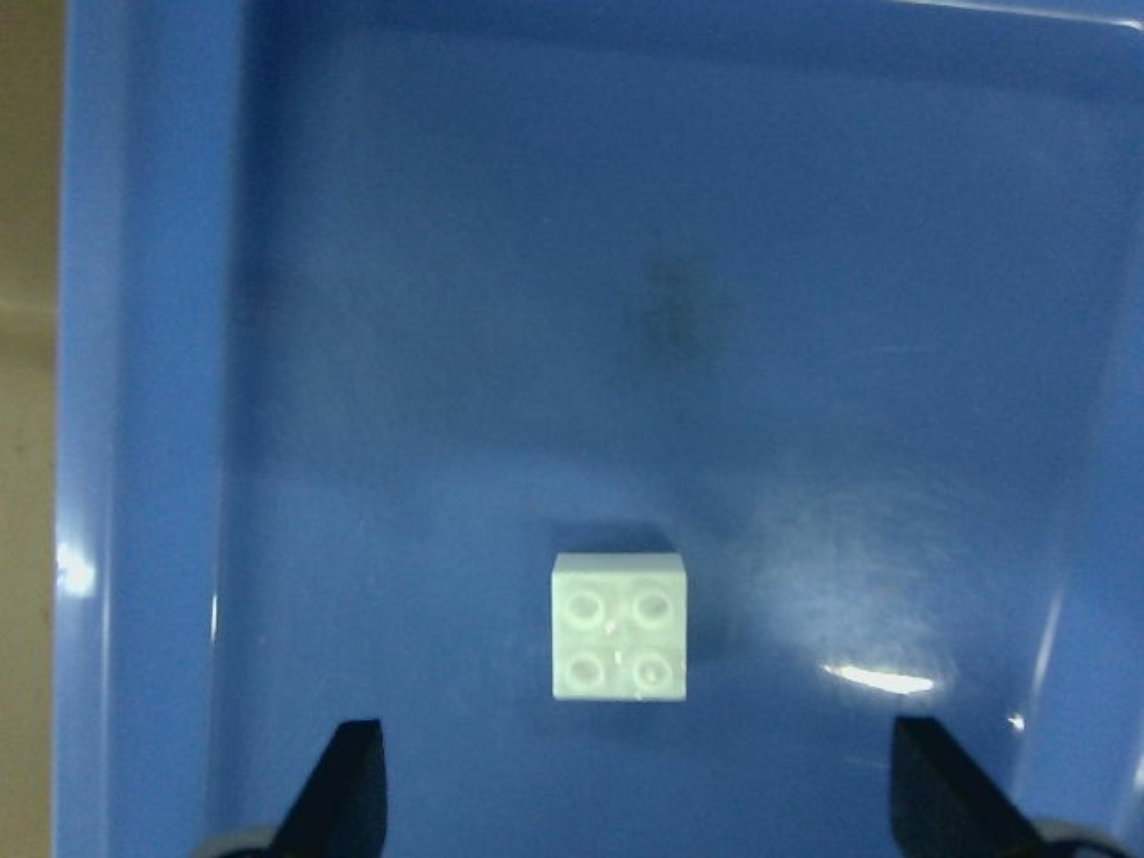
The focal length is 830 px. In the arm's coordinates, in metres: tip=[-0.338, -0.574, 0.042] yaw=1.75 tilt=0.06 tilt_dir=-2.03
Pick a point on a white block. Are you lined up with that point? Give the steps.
White block: pixel (617, 603)
Where the gripper would land: (638, 666)
Offset right in the image ≈ -0.004 m
Offset up in the image ≈ 0.015 m
Image right, in the arm's axes = (cos(yaw), sin(yaw)) = (cos(1.75), sin(1.75)) = (-0.178, 0.984)
Image up, in the arm's axes = (-sin(yaw), cos(yaw)) = (-0.984, -0.178)
Move = offset right · image right + offset up · image up = -0.004 · (-0.178, 0.984) + 0.015 · (-0.984, -0.178) = (-0.014, -0.007) m
Goal = tip + move = (-0.338, -0.574) + (-0.014, -0.007) = (-0.352, -0.581) m
Distance to move = √((-0.014)² + (-0.007)²) = 0.016 m
Lined up (within 0.02 m)? 0.016 < 0.02, so yes
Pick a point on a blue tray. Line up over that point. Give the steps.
Blue tray: pixel (474, 290)
Where the gripper would land: (638, 666)
Offset right in the image ≈ -0.039 m
Offset up in the image ≈ 0.089 m
Image right, in the arm's axes = (cos(yaw), sin(yaw)) = (cos(1.75), sin(1.75)) = (-0.178, 0.984)
Image up, in the arm's axes = (-sin(yaw), cos(yaw)) = (-0.984, -0.178)
Move = offset right · image right + offset up · image up = -0.039 · (-0.178, 0.984) + 0.089 · (-0.984, -0.178) = (-0.081, -0.054) m
Goal = tip + move = (-0.338, -0.574) + (-0.081, -0.054) = (-0.419, -0.628) m
Distance to move = √((-0.081)² + (-0.054)²) = 0.097 m
Already lined up (within 0.02 m)? 0.097 ≥ 0.02, so no
